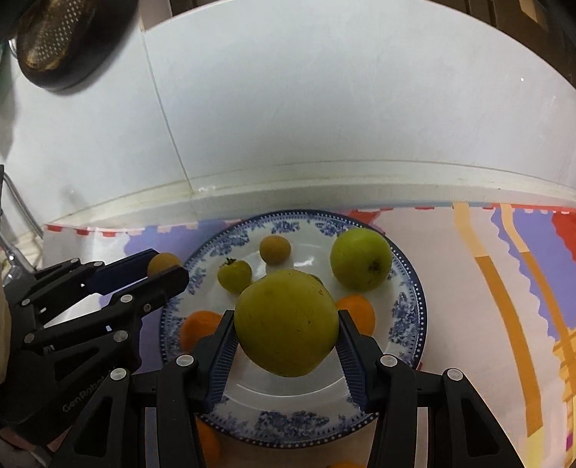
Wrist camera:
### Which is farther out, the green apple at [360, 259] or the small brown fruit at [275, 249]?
small brown fruit

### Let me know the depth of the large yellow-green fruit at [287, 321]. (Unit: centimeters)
8.7

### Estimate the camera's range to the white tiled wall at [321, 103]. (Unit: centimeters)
19.3

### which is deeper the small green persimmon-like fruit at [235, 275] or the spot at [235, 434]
small green persimmon-like fruit at [235, 275]

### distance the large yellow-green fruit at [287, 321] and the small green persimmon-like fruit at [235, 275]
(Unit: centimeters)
11.0

